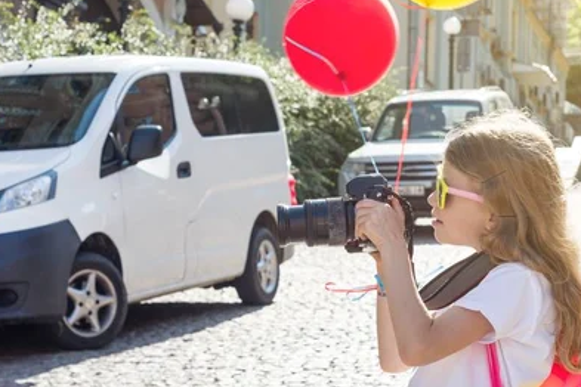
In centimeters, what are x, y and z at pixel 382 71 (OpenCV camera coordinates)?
(28, -37, 455)

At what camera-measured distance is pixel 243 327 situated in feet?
33.1

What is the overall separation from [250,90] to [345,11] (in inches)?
282

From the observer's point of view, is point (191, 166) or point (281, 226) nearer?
point (281, 226)

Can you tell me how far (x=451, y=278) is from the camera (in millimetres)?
3067

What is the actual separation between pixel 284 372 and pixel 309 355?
682mm

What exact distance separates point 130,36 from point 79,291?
28.0 feet

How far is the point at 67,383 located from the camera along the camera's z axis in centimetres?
773

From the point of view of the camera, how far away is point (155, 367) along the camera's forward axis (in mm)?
8315

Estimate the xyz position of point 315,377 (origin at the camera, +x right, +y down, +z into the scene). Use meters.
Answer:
(0.13, 0.98, 7.90)

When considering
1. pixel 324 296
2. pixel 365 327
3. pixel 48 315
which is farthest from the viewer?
pixel 324 296

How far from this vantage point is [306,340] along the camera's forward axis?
937 cm

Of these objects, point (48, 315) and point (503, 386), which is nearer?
point (503, 386)

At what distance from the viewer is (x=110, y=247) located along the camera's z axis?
30.3 feet

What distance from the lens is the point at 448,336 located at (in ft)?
9.30

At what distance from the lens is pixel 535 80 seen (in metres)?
63.6

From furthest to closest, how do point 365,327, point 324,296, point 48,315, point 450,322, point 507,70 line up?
point 507,70
point 324,296
point 365,327
point 48,315
point 450,322

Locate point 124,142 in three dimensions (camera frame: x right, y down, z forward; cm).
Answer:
(-106, -33, 949)

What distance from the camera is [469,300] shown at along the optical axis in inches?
113

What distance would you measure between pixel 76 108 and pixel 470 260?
21.7 ft

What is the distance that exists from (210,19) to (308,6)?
95.3 ft

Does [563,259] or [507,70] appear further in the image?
[507,70]

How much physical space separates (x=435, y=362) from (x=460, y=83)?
148 ft
